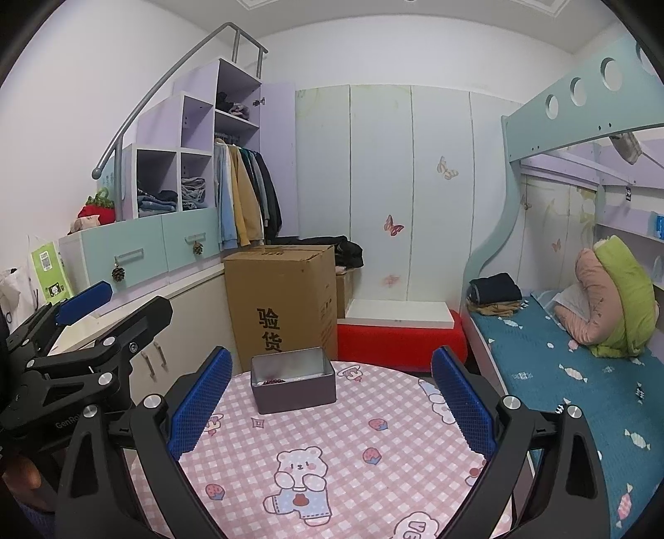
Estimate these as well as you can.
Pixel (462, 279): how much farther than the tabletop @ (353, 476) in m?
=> Approx. 1.28 meters
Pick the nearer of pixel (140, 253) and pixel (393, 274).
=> Pixel (140, 253)
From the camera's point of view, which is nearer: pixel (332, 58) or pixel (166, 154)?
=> Pixel (166, 154)
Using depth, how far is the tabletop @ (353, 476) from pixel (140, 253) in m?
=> Approx. 0.96 meters
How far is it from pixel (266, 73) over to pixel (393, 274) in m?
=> Approx. 1.77 meters
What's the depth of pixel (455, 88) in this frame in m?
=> Approx. 1.20 meters
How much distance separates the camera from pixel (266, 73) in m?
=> Approx. 1.42 meters
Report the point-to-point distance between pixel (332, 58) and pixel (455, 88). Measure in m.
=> Approx. 0.87 meters
